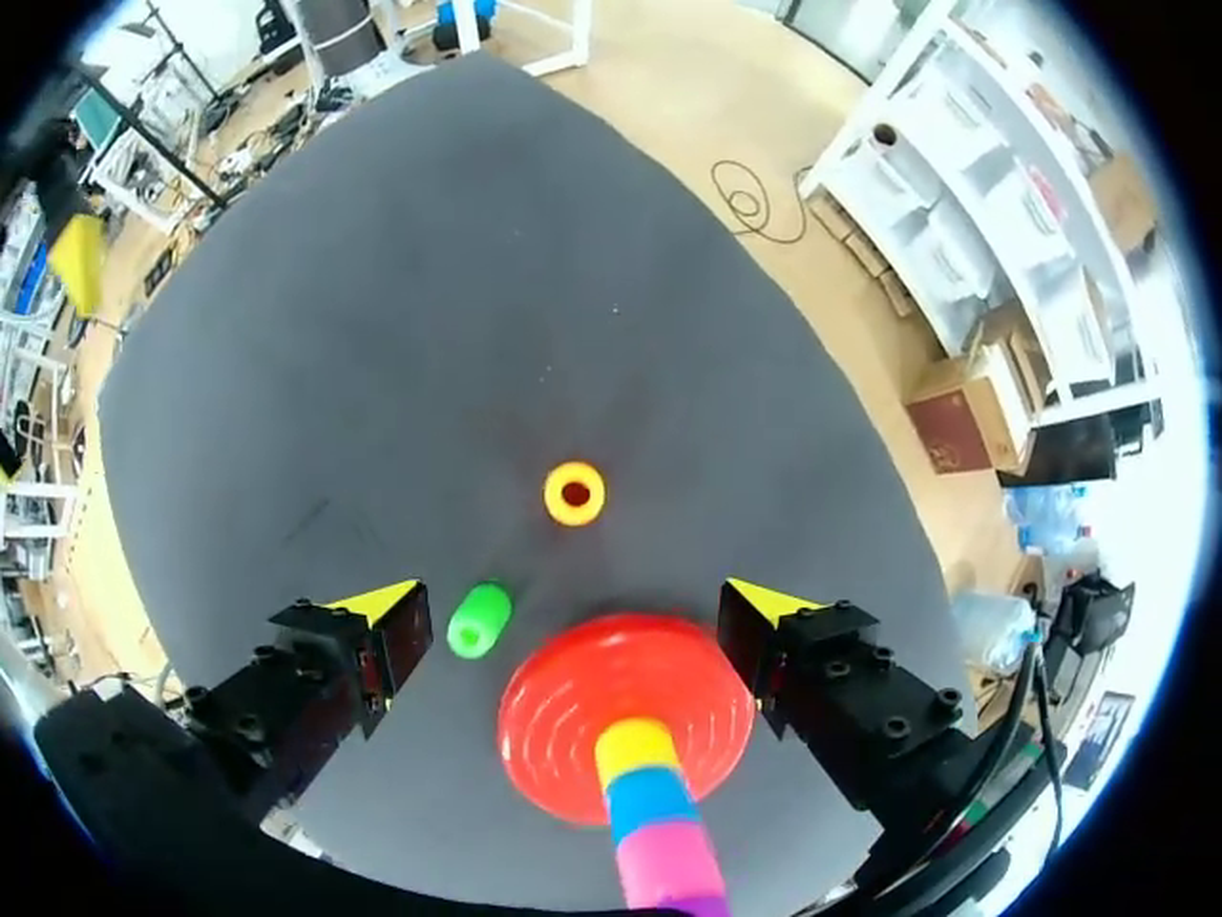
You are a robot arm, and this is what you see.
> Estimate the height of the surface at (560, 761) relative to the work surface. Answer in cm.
2.6
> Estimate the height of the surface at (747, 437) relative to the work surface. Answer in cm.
0.0
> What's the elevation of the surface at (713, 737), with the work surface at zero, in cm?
2.5
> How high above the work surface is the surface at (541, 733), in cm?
2.4
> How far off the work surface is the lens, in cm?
24.3
